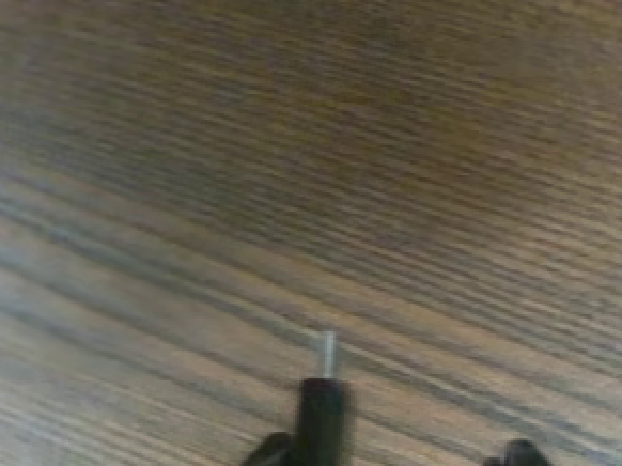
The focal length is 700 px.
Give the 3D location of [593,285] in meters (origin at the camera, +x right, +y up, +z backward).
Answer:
(0.058, -0.011, -0.136)

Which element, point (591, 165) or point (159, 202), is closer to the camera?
point (591, 165)

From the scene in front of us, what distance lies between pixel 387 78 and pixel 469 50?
18mm

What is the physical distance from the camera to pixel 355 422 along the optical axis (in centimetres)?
15.3

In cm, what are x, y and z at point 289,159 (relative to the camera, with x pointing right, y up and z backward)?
(-0.4, 1.6, -15.4)

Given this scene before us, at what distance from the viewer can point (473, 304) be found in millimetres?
144

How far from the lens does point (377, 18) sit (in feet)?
0.479

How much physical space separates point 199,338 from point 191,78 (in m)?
0.059

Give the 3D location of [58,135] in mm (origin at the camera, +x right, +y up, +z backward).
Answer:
(-58, 23, -172)

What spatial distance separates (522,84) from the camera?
0.137m

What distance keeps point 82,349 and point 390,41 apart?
102mm

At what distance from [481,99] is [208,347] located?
8.3 cm

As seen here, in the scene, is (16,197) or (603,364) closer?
(603,364)

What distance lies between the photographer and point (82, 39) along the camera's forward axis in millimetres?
169

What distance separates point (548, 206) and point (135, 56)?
0.099 m

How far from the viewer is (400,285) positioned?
0.148 metres

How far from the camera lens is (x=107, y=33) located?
0.546 feet

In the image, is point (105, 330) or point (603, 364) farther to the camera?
point (105, 330)

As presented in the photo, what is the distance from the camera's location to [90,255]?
0.172 metres

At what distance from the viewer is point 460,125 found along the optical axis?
14.2cm

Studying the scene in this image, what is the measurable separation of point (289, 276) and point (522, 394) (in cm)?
5.6
